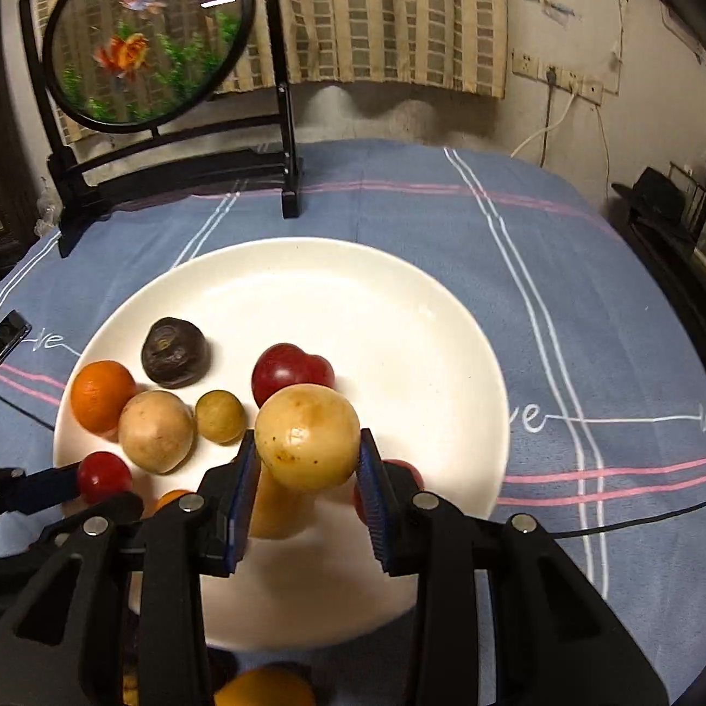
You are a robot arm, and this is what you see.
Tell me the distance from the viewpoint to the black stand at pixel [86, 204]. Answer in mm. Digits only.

391

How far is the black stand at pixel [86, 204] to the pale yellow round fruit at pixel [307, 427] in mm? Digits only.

517

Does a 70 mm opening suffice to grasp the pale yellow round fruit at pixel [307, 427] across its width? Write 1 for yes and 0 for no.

1

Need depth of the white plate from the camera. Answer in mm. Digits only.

189

